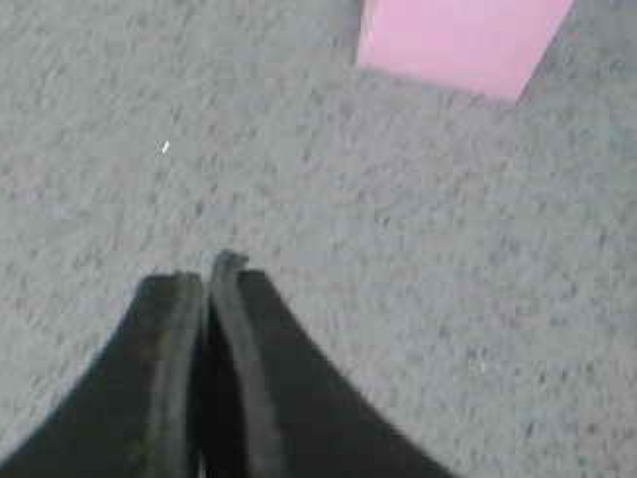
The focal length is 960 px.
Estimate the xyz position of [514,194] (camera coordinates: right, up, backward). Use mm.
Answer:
(68, 16, -347)

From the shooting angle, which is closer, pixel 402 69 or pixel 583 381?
pixel 583 381

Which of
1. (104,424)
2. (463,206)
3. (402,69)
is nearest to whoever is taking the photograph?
(104,424)

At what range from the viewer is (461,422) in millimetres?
292

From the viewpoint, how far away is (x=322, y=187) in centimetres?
33.0

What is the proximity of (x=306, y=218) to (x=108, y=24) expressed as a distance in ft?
0.36

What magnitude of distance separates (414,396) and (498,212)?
3.15 inches

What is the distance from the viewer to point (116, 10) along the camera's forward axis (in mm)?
358

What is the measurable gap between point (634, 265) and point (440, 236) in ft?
0.21

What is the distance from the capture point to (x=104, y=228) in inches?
11.85

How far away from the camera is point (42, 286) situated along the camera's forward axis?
11.19 inches

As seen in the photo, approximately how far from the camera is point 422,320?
0.31 meters

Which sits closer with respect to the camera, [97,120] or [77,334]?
[77,334]

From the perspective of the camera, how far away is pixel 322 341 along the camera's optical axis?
0.30 metres

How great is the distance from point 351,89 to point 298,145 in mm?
37

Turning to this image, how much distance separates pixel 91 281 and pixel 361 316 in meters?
0.08

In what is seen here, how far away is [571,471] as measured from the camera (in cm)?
29.1

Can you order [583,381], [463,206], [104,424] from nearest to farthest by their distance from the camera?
[104,424] < [583,381] < [463,206]

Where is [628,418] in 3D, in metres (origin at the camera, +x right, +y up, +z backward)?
(0.089, -0.051, -0.305)

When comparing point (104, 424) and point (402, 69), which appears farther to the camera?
point (402, 69)

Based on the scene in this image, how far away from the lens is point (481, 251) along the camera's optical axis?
12.94 inches

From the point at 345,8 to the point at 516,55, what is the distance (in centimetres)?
7.2

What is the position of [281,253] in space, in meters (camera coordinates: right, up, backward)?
(-0.012, -0.005, -0.311)
